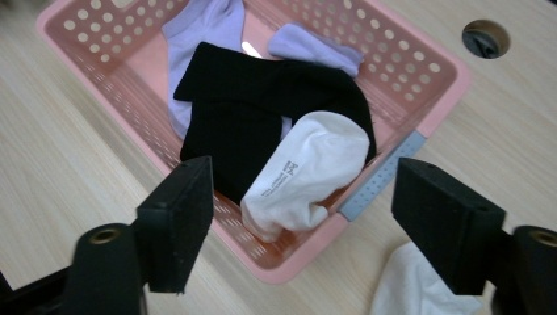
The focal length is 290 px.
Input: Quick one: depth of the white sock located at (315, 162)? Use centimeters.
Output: It's about 25.2 centimeters away.
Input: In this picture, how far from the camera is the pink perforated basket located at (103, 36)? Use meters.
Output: It's about 0.279 meters away.
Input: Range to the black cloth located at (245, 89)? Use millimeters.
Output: Roughly 270 millimeters from the viewpoint.
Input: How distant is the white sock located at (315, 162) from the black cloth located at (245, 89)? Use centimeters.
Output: Around 9.6 centimeters.
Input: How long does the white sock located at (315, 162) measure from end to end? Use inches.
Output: Around 5.0 inches, longest side.
